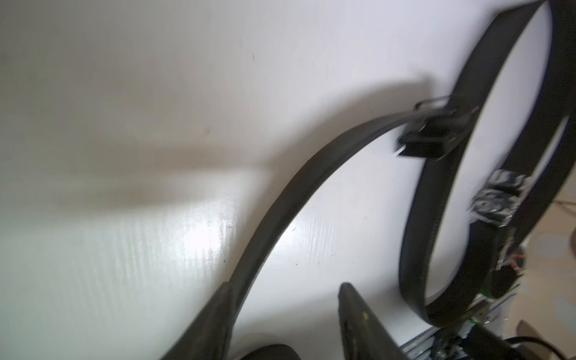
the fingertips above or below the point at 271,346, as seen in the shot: above
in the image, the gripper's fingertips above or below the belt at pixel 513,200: below
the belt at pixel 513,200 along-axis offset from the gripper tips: 0.173 m
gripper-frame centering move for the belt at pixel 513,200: right 0.313 m and down 0.062 m
